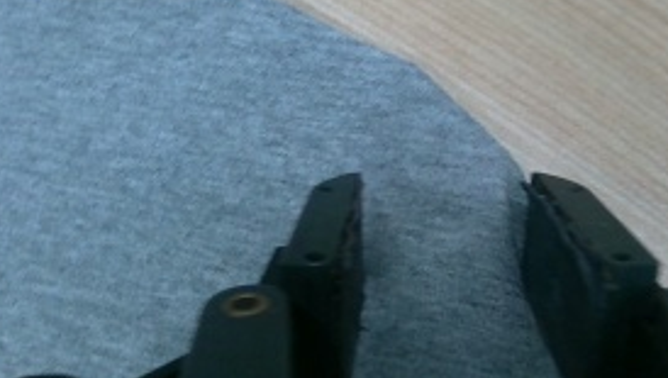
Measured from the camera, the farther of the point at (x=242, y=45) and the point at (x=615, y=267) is the point at (x=242, y=45).
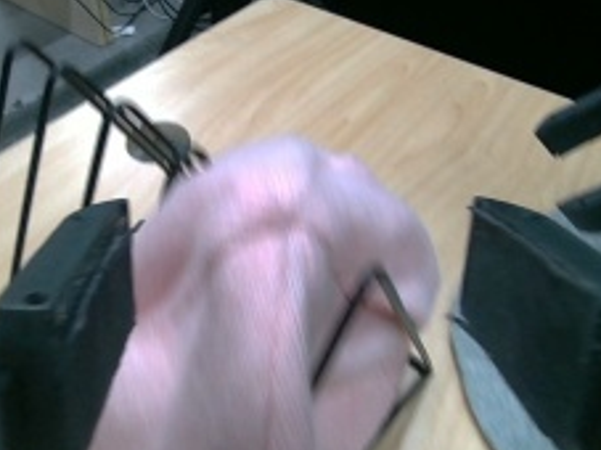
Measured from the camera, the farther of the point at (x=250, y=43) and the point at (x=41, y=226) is the point at (x=250, y=43).
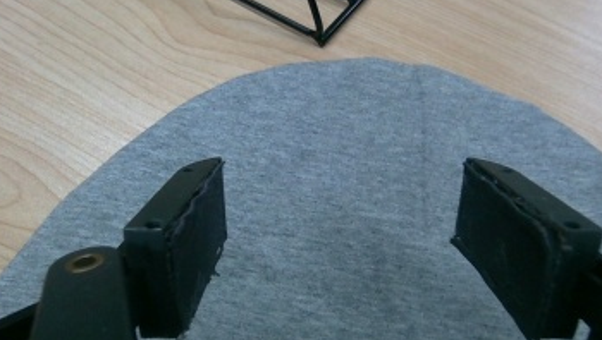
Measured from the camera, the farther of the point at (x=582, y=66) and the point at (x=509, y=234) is the point at (x=582, y=66).
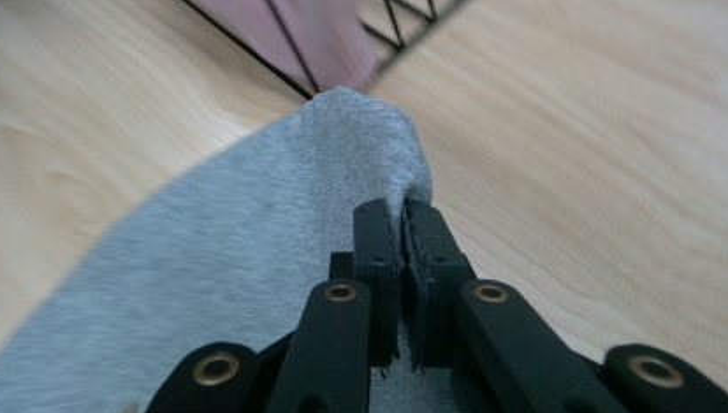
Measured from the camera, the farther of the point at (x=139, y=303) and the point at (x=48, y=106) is the point at (x=48, y=106).
